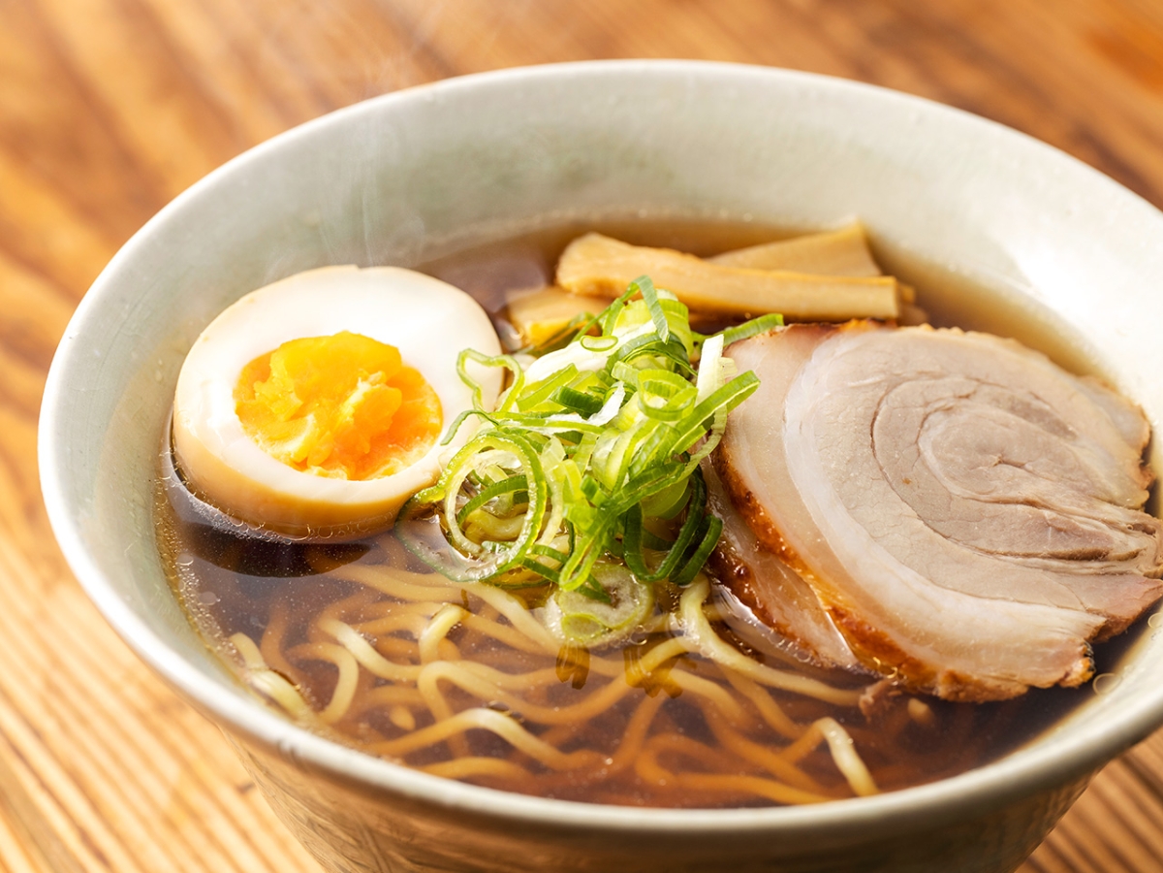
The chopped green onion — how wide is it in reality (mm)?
56
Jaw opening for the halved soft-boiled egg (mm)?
41
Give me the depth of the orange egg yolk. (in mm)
247
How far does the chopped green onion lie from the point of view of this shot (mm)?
234
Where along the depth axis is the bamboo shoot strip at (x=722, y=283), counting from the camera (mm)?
283
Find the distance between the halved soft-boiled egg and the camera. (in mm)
248
